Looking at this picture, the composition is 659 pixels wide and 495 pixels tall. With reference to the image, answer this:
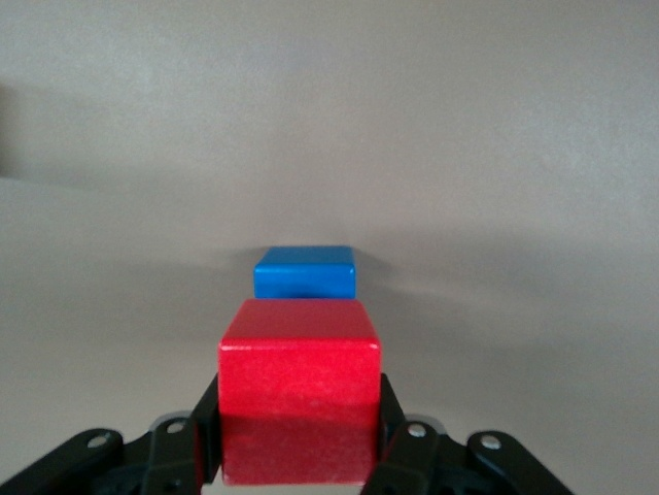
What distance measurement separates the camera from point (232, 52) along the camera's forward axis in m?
0.215

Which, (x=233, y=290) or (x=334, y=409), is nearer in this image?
(x=334, y=409)

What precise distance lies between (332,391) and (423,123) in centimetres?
15.8

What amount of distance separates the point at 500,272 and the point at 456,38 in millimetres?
135

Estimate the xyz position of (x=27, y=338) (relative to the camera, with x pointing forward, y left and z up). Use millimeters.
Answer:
(250, 193, -57)

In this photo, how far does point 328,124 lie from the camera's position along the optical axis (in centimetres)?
22.2

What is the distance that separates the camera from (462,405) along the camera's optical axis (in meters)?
0.258

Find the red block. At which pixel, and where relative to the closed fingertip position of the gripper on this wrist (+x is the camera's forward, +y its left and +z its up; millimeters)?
(300, 396), offset (-39, -1, 13)

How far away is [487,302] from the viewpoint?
24.3 cm

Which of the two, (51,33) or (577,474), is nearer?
(51,33)

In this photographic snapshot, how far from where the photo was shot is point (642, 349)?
9.78 inches

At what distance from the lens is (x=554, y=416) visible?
259 millimetres

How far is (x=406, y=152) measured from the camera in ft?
0.738

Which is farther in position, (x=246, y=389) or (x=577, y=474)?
(x=577, y=474)

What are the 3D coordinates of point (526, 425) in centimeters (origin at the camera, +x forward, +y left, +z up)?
(26.0, -12.8, -11.6)

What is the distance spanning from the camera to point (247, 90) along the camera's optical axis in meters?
0.219

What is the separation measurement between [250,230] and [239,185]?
2.7 cm

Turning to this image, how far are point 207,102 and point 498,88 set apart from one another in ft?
0.528
